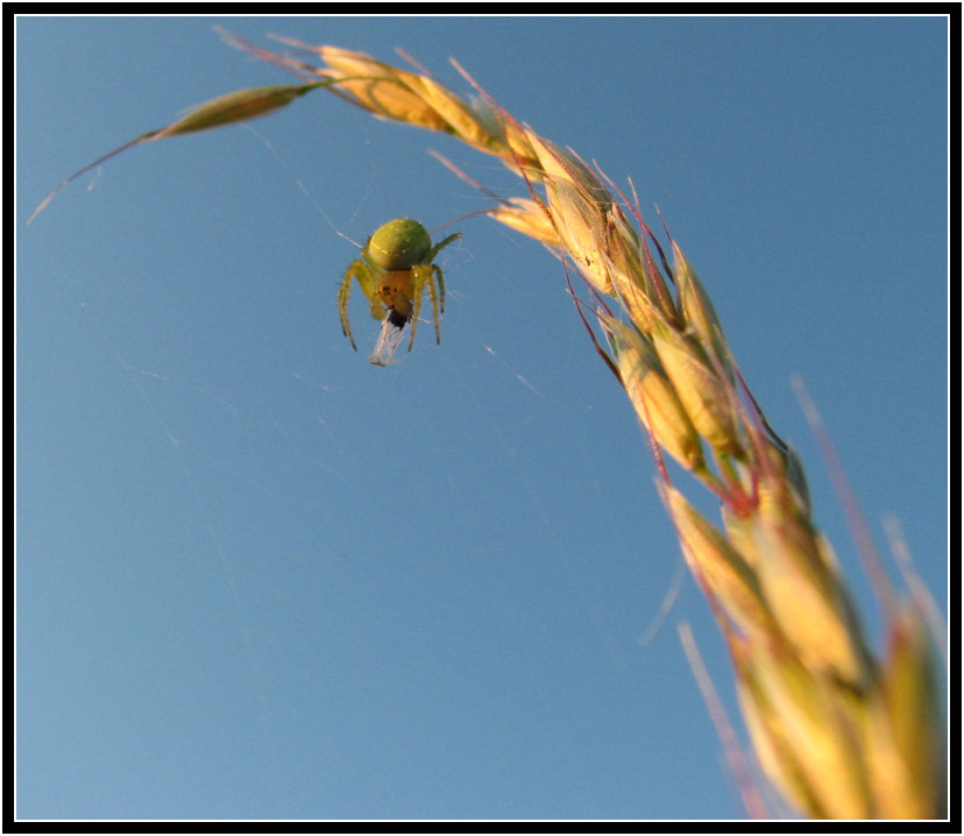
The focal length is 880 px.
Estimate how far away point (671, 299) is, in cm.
5.8
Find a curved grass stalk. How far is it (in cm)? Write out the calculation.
Pixel: (709, 433)
Endpoints: (297, 42), (940, 817)
Apparent span = sqrt((940 - 297)**2 + (817 - 42)**2) = 1007 px
Physical span ~ 5.5 cm
Depth = focal length * physical span / apparent span = 880 * 5.5 / 1007 = 4.8 cm
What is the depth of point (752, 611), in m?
0.047
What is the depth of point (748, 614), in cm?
4.7
